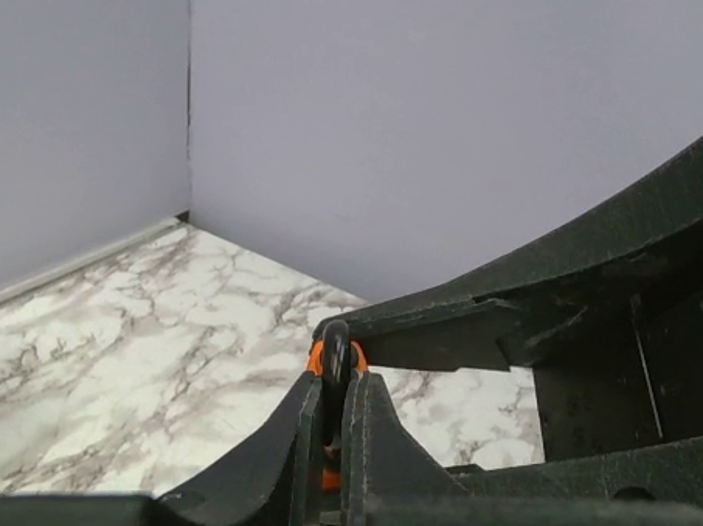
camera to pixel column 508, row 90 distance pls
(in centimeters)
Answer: It's roughly 64.8cm from the lens.
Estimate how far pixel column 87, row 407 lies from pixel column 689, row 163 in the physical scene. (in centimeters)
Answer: 53.9cm
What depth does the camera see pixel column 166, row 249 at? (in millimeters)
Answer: 816mm from the camera.
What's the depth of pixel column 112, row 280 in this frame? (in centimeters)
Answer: 73.0cm.
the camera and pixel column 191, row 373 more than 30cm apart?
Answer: yes
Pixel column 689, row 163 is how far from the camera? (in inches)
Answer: Roughly 5.5in.
